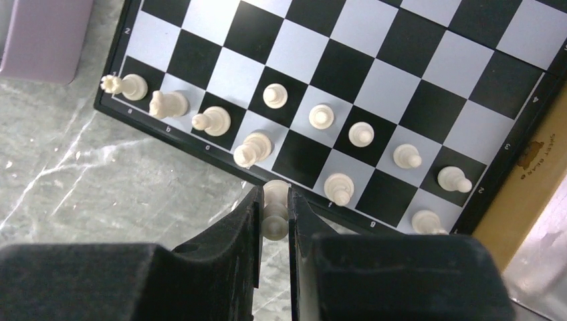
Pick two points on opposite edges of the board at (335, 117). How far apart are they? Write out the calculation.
Actual size ≈ 28.8 cm
Edges: (112, 117), (541, 117)
Apparent size = 541 - 112 = 429 px
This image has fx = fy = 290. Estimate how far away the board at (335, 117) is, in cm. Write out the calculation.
Depth = focal length · actual size / apparent size = 290 · 28.8 / 429 = 19.5 cm
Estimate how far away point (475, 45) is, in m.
0.175
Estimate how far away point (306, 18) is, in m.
0.184
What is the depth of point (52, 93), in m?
0.232
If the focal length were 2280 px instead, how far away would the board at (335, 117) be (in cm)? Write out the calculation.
Depth = focal length · actual size / apparent size = 2280 · 28.8 / 429 = 153.1 cm
